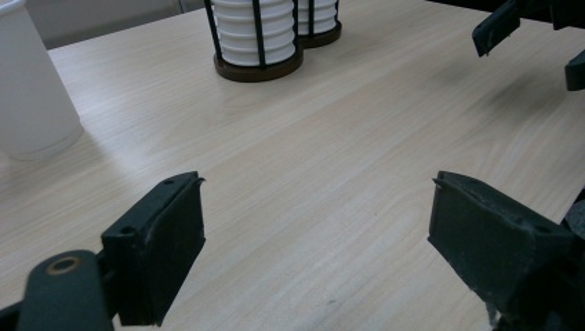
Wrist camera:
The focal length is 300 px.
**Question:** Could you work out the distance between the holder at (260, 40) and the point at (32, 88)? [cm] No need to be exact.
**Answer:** 19cm

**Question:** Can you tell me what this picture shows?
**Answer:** A robot's dark gripper jaws are open over a pale wood-grain table, with white containers standing toward the back.

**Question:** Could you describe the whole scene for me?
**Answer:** Two dark gripper jaws reach in from the bottom corners over a light wood-grain surface that is mostly clear. At the back stand two ribbed white objects in dark frames with brown bases, and a smooth white container is at the left edge. More dark mechanical-looking parts poke in at the upper right.

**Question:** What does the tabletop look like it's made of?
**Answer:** Light wood or wood-look laminate

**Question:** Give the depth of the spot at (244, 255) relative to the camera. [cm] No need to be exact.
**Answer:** 17cm

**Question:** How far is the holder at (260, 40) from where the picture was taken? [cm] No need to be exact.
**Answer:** 30cm

